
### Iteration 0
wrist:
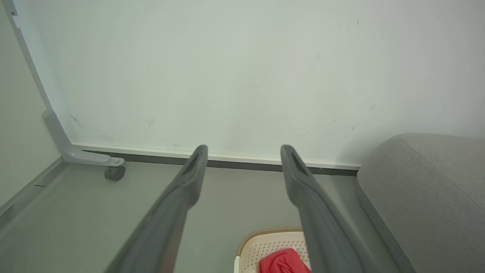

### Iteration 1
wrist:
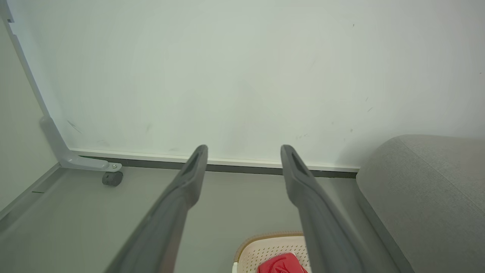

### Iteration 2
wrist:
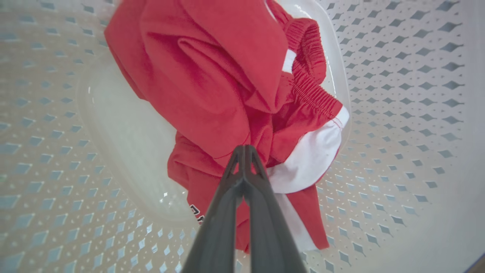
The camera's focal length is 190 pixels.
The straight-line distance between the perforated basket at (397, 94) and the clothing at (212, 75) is 14.8 cm.
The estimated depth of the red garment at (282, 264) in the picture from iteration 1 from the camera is 44.5 cm.
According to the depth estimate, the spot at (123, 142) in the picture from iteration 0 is 66.7 cm from the camera.
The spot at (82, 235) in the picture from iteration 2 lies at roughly 11.3 cm from the camera.
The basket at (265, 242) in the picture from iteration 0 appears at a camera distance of 44.2 cm.
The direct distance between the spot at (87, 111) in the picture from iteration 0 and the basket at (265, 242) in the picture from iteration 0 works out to 69.4 cm.
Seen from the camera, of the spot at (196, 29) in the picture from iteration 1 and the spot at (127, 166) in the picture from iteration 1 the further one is the spot at (127, 166) in the picture from iteration 1.
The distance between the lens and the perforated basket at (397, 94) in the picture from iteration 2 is 14.5 cm.
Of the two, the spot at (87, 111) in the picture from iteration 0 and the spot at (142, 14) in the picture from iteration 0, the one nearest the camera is the spot at (142, 14) in the picture from iteration 0.
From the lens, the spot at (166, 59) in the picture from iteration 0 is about 51.8 cm away.
